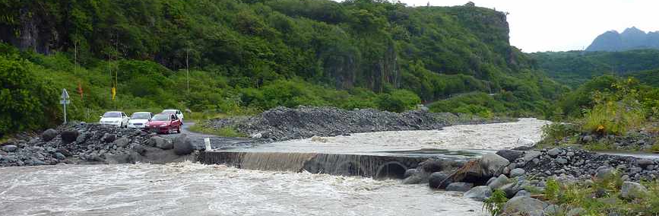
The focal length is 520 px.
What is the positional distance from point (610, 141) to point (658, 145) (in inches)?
69.0

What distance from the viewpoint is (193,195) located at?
49.0 ft

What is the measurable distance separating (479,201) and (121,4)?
69.3 metres

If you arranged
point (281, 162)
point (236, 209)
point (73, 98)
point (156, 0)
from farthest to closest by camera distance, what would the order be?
point (156, 0)
point (73, 98)
point (281, 162)
point (236, 209)

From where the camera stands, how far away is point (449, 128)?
56.5 metres

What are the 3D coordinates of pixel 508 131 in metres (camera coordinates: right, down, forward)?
(17.32, 2.24, 50.00)

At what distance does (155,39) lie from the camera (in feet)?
242

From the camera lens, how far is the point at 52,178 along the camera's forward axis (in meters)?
18.3

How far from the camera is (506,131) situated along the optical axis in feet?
158

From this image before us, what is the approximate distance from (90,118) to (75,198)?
23.1 meters

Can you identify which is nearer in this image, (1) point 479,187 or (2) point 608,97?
(1) point 479,187

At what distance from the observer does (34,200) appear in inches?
557

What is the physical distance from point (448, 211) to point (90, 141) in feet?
63.5

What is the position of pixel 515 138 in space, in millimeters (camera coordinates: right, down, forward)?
(13706, 2210, 38092)

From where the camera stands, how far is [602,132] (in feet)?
70.8

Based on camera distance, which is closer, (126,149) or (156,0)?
(126,149)

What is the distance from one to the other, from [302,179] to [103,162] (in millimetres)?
10293

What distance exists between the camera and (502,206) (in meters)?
10.8

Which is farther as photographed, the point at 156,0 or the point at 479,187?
the point at 156,0

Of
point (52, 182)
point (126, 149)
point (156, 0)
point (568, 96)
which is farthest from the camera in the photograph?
point (156, 0)

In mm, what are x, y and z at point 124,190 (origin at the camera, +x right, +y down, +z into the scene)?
(-6131, 2468, 15782)

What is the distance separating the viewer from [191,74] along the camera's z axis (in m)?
68.6

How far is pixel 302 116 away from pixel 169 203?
89.8 ft
